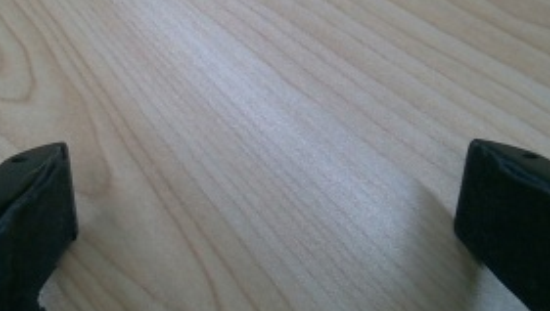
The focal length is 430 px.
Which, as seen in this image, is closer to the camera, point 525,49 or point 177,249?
point 177,249

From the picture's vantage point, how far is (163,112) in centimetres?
10.9

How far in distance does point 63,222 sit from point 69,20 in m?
0.071

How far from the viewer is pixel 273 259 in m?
0.097

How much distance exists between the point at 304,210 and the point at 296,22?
0.189 feet

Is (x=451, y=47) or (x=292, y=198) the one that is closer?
(x=292, y=198)

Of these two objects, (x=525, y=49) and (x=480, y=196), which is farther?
(x=525, y=49)

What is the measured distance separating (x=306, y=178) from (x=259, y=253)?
0.022 m

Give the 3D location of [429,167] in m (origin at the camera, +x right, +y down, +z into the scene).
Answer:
(0.038, 0.003, 0.111)

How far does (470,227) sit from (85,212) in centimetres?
8.2

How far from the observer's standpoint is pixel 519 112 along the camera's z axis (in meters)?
0.120

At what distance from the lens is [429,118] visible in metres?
0.117

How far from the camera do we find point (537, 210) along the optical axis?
7.3cm

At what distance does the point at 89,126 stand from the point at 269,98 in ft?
0.157

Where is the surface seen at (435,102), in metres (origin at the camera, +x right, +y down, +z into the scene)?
(0.043, -0.014, 0.119)

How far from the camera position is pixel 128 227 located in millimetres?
96

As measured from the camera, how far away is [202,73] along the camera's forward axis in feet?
0.379

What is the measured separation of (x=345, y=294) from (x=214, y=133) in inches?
1.90

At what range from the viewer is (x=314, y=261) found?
3.85 inches

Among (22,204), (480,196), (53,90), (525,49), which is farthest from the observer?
(525,49)

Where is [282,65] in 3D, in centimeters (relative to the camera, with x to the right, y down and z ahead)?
(0.2, -2.5, 11.9)

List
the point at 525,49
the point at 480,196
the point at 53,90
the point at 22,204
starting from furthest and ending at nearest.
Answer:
the point at 525,49, the point at 53,90, the point at 480,196, the point at 22,204

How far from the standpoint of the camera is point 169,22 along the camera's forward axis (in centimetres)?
12.2
